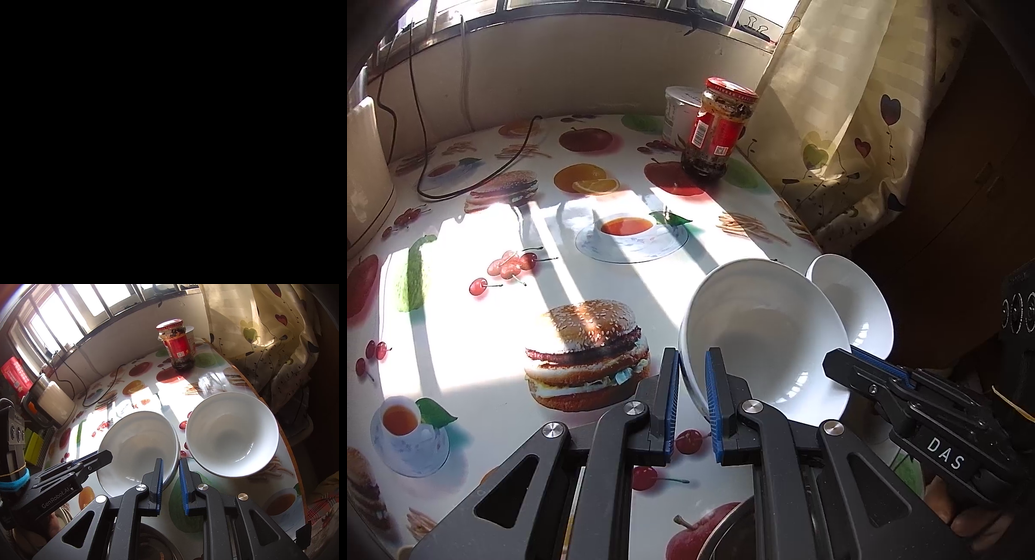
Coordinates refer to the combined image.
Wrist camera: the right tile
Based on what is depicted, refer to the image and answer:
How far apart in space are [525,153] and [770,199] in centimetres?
36.0

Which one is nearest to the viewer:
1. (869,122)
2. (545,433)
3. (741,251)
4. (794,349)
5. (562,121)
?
(545,433)

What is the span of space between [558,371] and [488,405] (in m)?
0.062

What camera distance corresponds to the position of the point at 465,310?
0.158 metres

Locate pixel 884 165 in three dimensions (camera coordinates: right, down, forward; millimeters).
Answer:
(432, -273, 414)

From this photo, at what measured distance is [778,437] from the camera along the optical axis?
6.3cm

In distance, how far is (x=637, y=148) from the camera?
1.132ft

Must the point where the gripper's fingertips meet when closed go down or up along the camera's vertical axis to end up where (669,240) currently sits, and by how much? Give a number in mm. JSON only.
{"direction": "up", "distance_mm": 82}

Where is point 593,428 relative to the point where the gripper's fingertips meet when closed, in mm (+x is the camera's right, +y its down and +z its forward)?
(-29, 8, -61)

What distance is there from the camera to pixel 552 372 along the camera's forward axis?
0.162 m

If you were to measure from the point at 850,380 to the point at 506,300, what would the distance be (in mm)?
250

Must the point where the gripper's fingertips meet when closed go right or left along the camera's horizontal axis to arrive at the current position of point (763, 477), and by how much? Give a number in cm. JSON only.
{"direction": "right", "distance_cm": 1.9}

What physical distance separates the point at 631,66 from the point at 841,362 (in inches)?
20.63

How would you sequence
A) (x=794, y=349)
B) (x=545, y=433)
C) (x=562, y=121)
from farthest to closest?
(x=562, y=121) > (x=794, y=349) > (x=545, y=433)

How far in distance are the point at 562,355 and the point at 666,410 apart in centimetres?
12.5

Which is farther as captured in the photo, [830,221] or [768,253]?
[830,221]

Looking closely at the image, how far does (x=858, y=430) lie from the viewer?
7.80 inches

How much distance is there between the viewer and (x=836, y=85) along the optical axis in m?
0.296

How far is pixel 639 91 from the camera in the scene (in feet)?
1.283

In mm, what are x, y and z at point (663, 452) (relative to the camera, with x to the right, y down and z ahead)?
(-7, 48, 66)

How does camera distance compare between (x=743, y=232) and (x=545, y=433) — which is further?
(x=743, y=232)

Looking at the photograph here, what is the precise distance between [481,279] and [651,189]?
210mm

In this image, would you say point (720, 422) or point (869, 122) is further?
point (869, 122)

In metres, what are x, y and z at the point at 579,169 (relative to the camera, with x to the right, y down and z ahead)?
(-0.136, -0.149, 0.285)

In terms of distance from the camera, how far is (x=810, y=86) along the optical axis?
33.0cm

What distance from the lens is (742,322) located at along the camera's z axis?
0.161m

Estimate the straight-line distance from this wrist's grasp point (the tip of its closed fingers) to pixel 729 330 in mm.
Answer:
37
